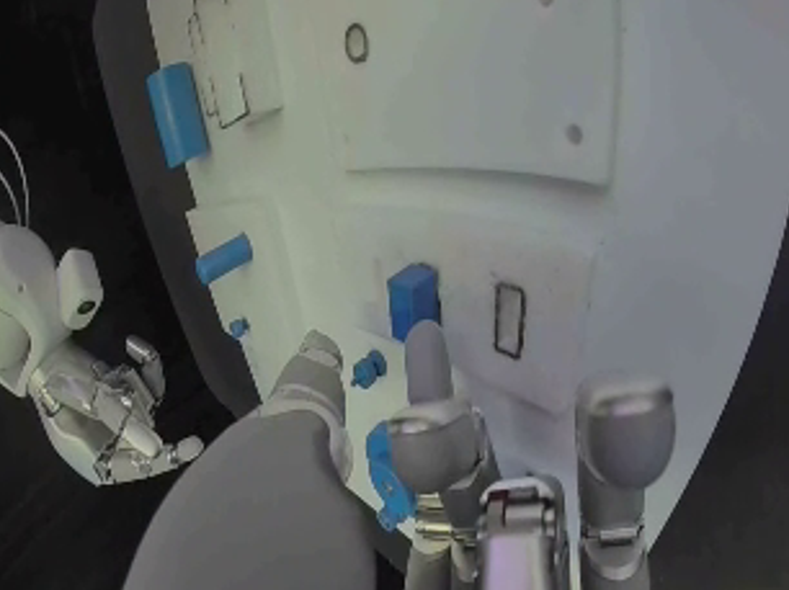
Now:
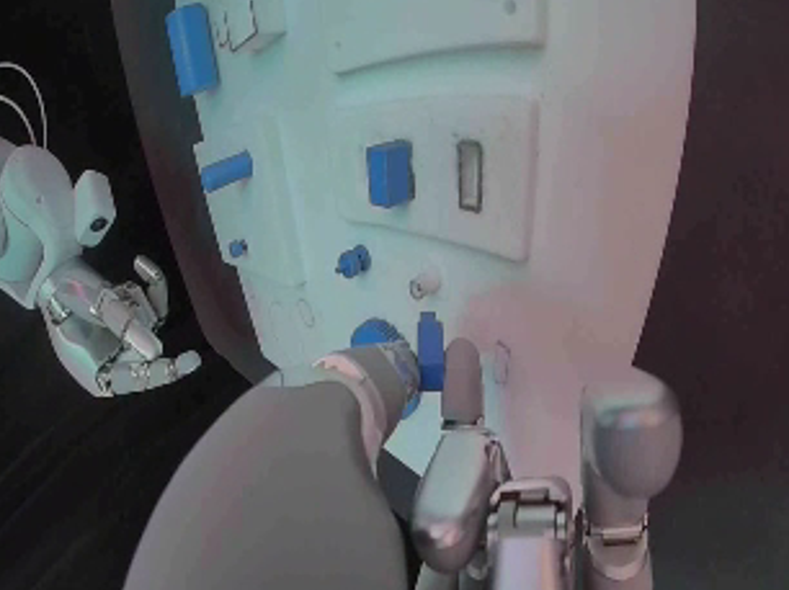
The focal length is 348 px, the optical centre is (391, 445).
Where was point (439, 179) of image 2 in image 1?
[472, 314]
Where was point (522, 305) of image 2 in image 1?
[557, 447]
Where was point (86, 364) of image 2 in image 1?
[84, 454]
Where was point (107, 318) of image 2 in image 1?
[102, 414]
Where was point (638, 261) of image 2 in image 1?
[685, 428]
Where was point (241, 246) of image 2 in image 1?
[242, 325]
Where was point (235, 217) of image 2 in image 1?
[238, 303]
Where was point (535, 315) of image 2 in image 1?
[570, 459]
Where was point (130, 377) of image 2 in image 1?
[130, 465]
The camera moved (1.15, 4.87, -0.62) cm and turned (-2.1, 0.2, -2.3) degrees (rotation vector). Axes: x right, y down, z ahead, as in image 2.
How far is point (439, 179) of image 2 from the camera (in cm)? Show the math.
Same point in image 1: (472, 314)
Lens distortion: too large to triangulate
Depth by eye ≈ 13.2 cm
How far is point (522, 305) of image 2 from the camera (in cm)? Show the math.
Same point in image 1: (557, 447)
Lens distortion: too large to triangulate
Depth by eye ≈ 14.5 cm
